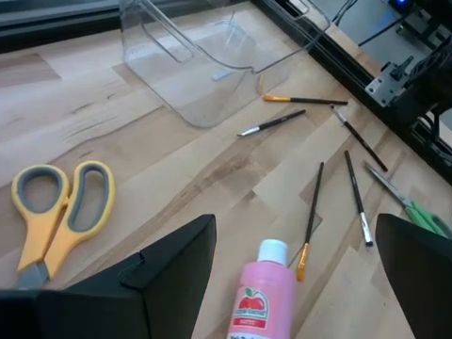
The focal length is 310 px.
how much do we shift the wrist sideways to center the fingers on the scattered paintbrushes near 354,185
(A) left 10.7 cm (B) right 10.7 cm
(B) right 10.7 cm
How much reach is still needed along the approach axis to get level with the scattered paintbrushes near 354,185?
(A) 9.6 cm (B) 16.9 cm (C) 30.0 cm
(C) 30.0 cm
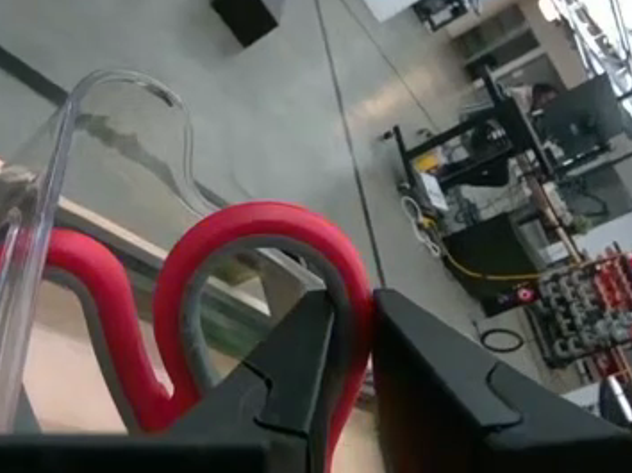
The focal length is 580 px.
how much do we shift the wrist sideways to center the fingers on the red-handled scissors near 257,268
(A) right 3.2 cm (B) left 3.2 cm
(B) left 3.2 cm
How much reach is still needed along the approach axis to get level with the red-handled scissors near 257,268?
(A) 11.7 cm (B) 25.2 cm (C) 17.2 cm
(C) 17.2 cm
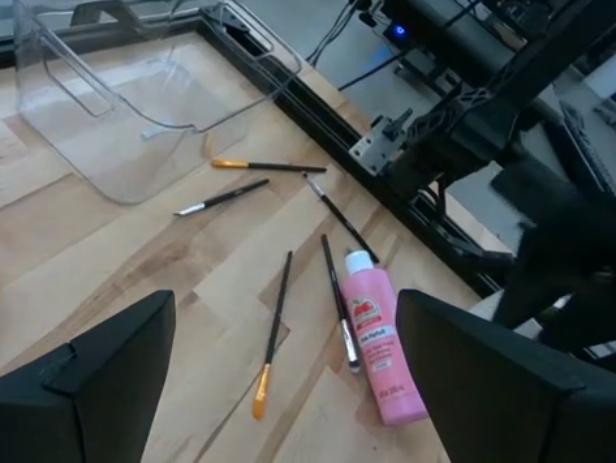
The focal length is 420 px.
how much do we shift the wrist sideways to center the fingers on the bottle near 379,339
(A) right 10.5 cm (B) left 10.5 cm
(A) right 10.5 cm
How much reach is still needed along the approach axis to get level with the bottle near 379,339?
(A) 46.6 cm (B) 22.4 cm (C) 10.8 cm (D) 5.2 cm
(B) 22.4 cm
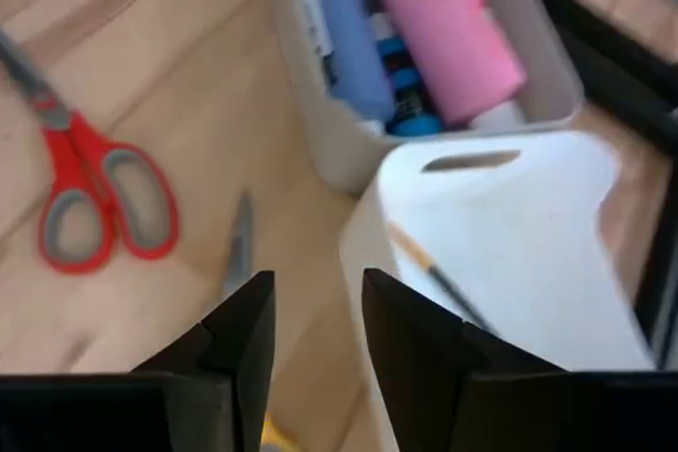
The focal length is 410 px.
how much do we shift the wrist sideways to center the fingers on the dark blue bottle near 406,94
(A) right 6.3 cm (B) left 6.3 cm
(A) right 6.3 cm
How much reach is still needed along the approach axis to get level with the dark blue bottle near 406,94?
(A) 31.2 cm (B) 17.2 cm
(B) 17.2 cm
